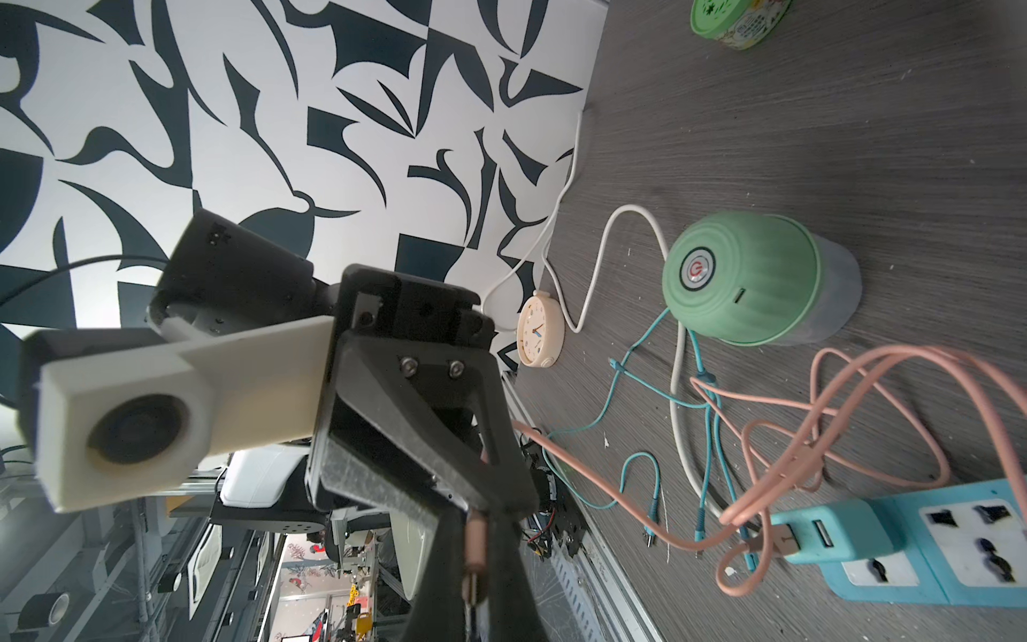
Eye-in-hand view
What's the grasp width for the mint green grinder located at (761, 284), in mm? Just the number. 80
